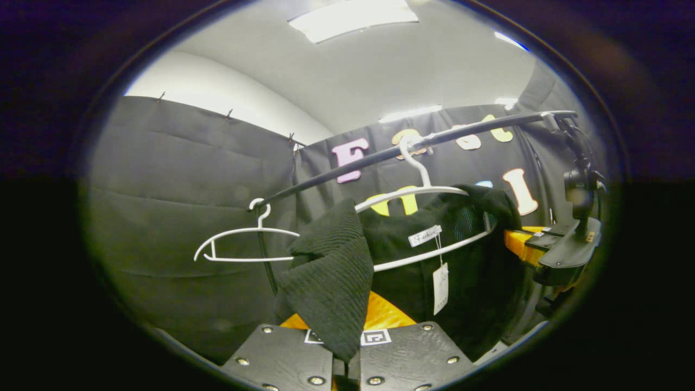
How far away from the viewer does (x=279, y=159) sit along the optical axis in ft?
4.53

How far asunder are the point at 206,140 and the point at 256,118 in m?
0.68

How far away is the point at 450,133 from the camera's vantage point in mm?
226

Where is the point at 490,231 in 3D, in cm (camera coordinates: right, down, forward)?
(23.9, 6.2, 21.0)

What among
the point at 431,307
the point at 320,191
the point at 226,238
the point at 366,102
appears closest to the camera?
the point at 431,307

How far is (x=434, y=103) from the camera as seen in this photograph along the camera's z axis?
2.11 meters

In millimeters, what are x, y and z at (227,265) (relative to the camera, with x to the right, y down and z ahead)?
(-682, 438, 759)

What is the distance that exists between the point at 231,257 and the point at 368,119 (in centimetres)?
273.8

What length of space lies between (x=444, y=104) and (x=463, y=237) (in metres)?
2.88

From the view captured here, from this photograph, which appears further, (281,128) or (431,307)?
(281,128)

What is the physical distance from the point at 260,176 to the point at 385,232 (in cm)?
119.2

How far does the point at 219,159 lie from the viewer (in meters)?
0.91

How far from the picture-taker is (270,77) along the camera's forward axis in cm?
145.9

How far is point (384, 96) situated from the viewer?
206.4cm

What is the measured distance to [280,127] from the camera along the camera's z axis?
1618 mm

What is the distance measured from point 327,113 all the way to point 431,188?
8.337 feet

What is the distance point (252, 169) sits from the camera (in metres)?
1.13

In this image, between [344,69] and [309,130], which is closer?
[344,69]

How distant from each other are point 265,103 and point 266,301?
2.10m

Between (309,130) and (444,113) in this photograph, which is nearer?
(444,113)

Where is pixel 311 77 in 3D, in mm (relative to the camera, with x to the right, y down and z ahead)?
(-423, -1681, 1593)

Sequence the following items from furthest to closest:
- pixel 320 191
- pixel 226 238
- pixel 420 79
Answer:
1. pixel 420 79
2. pixel 320 191
3. pixel 226 238

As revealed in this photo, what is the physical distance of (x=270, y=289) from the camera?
0.91m
